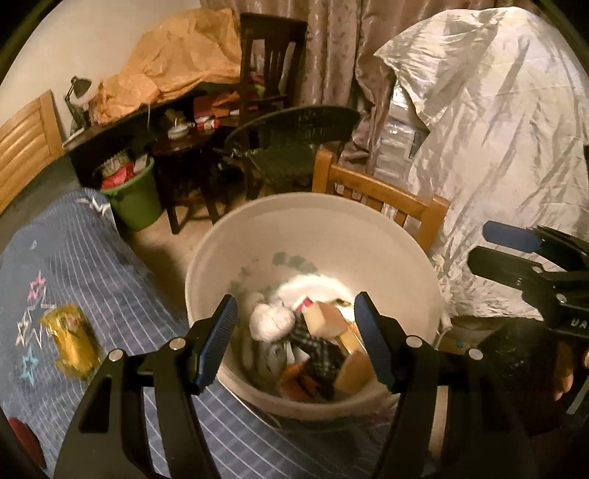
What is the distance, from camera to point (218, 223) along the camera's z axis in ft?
0.784

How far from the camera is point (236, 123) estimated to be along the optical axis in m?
0.965

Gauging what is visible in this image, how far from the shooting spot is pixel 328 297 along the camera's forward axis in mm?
381

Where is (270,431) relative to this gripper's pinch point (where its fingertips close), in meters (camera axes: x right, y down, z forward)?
(-0.021, 0.113, 0.001)

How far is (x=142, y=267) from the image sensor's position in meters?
0.302

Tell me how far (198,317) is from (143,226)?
113.3 centimetres

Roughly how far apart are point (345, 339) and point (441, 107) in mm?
525

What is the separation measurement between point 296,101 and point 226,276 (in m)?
1.130

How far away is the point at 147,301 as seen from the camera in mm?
214

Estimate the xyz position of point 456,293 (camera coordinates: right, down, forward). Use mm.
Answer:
(400, 126, 454)

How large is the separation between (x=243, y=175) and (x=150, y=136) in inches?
24.02

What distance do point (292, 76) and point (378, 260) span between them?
1.117 m

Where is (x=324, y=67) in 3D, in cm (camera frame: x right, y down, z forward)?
(12.7, -80.2, 79.5)

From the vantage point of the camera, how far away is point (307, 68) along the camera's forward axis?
84.3 cm

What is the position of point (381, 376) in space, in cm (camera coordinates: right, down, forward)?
(3.2, 5.1, 7.1)

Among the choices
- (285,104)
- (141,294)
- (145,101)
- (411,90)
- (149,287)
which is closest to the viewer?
(141,294)

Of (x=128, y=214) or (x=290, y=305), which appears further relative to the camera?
(x=128, y=214)

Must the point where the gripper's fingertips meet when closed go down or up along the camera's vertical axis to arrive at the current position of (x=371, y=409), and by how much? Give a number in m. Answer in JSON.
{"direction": "down", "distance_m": 0.091}

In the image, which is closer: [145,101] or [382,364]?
[382,364]

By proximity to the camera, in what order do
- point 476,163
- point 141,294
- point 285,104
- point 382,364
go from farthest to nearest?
1. point 285,104
2. point 476,163
3. point 141,294
4. point 382,364

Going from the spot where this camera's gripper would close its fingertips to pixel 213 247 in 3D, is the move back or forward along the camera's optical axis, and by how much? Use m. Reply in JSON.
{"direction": "forward", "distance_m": 0.105}

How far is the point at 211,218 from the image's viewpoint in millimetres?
984

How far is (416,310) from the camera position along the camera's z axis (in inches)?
8.67

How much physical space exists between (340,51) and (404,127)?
520 millimetres

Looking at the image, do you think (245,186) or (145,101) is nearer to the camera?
(145,101)

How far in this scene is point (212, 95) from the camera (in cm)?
94.8

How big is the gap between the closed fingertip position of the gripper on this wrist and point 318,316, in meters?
0.171
